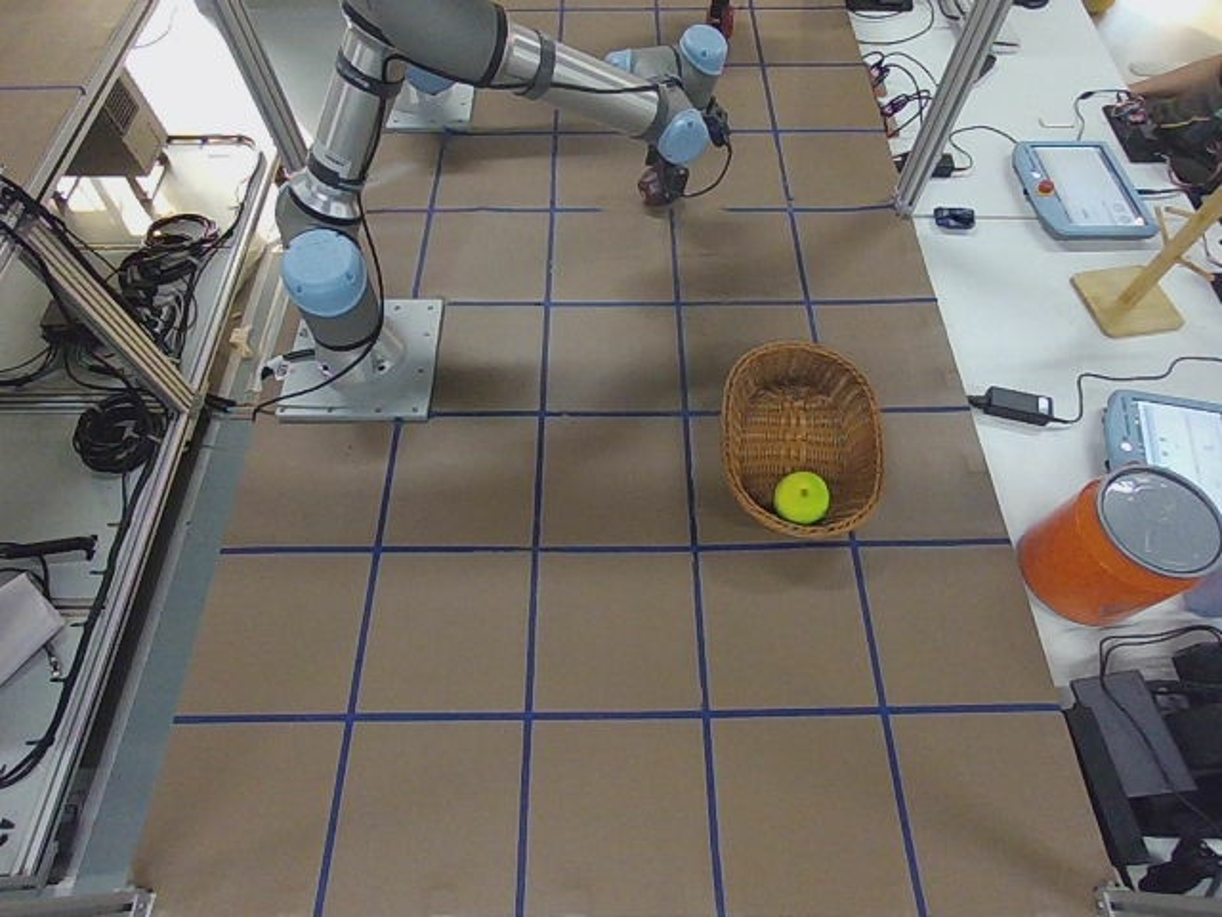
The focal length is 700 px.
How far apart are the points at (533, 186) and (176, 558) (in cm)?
140.7
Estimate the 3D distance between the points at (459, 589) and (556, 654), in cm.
17.4
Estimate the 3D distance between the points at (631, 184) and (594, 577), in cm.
84.7
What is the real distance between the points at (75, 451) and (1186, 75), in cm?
314.9
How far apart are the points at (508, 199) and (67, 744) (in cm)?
153.3
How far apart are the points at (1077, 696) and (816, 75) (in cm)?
138.6
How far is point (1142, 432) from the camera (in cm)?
121.0
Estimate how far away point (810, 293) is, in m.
1.308
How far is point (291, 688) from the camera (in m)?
0.965
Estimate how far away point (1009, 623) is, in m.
1.002
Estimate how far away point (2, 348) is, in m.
2.064
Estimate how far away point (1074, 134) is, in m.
1.643
